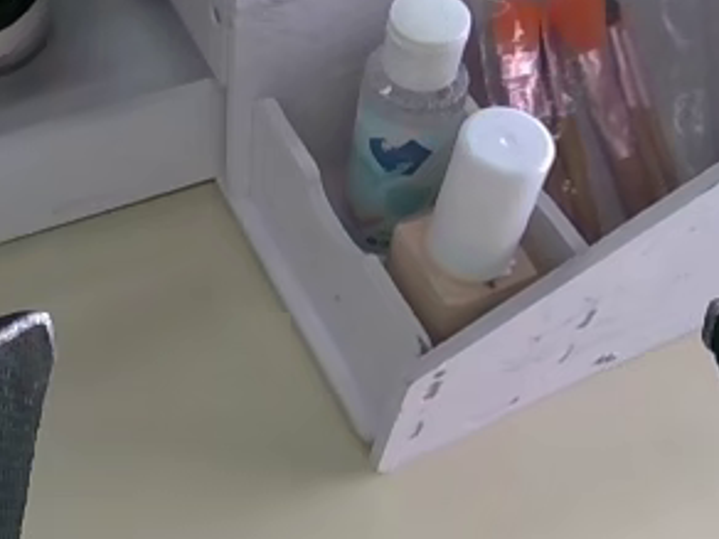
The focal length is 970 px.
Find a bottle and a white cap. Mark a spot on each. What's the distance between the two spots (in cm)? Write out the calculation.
Bottle: at (414, 87), depth ≈ 29.5 cm
White cap: at (501, 163), depth ≈ 25.5 cm
Offset in the image plane ≈ 3.3 cm
Depth offset = 29.5 - 25.5 = 4.0 cm
Distance = sqrt(offset in the image plane^2 + depth offset^2) = sqrt(3.3^2 + 4.0^2) = 5.2 cm
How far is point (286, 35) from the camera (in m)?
0.316
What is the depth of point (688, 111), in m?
0.349
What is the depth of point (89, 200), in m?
0.356
